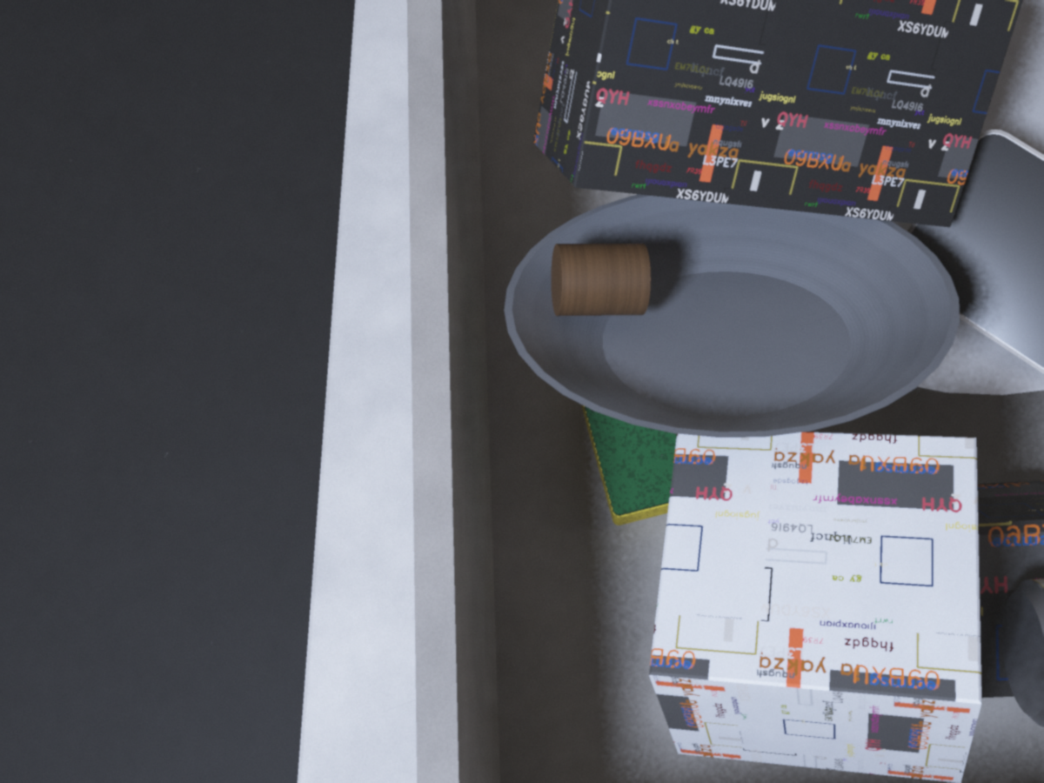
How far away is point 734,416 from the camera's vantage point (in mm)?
455

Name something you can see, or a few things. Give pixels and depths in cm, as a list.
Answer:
- box (822, 602): 39.5 cm

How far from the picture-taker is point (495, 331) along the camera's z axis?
0.629 m

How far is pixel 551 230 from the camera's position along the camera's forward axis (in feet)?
2.111

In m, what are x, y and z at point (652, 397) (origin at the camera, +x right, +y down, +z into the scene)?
(0.048, 0.002, 0.468)

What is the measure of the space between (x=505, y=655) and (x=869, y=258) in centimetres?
23.8

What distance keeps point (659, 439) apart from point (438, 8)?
0.212 meters

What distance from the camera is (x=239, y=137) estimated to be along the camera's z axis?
1.552 metres

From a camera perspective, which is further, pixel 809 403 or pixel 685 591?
pixel 809 403

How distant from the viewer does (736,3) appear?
0.454 m

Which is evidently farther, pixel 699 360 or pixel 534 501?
pixel 534 501

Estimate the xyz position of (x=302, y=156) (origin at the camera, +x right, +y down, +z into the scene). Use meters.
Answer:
(-0.266, -0.285, 1.539)

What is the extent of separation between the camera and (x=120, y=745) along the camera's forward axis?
1.340m

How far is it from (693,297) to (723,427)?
0.097 metres

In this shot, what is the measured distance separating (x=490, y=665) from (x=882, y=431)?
216 millimetres

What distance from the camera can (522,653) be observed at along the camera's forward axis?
1.904 feet

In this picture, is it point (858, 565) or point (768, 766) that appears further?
point (768, 766)

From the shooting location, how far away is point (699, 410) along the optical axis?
0.460 metres
